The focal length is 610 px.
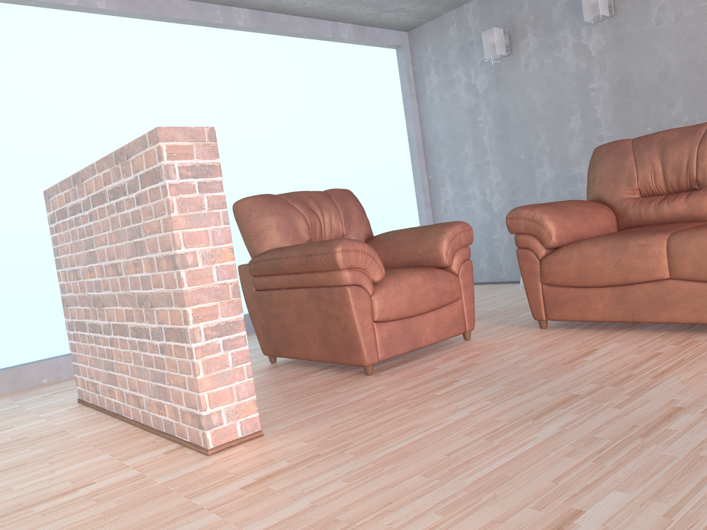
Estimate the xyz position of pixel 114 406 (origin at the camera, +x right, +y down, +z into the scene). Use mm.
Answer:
(-1023, 608, 2626)

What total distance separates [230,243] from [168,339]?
0.39 meters

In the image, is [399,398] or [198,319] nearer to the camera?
[198,319]

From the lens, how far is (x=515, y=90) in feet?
16.7

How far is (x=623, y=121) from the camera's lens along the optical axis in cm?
445

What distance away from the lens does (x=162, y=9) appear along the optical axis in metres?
4.30

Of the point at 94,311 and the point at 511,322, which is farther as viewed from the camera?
the point at 511,322

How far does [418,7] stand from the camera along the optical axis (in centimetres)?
526

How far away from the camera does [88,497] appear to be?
1751 millimetres

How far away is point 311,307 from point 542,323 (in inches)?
48.6

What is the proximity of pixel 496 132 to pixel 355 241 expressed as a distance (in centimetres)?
305

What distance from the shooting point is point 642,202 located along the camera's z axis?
3.34 m

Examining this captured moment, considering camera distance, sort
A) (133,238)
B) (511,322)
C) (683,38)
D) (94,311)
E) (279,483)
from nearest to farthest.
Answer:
(279,483), (133,238), (94,311), (511,322), (683,38)

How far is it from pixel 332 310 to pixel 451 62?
358 centimetres

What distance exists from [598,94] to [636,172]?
1.40m

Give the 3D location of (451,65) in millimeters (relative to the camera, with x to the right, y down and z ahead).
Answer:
(890, -1803, 5541)

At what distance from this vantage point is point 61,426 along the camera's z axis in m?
2.62

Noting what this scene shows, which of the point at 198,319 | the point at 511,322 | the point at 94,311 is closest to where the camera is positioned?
the point at 198,319

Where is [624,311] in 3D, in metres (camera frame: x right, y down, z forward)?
(1.26, 0.22, 2.84)

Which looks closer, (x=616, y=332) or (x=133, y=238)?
(x=133, y=238)

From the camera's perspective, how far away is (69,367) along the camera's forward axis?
379 centimetres

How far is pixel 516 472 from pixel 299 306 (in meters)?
1.60

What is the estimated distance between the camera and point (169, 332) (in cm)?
207
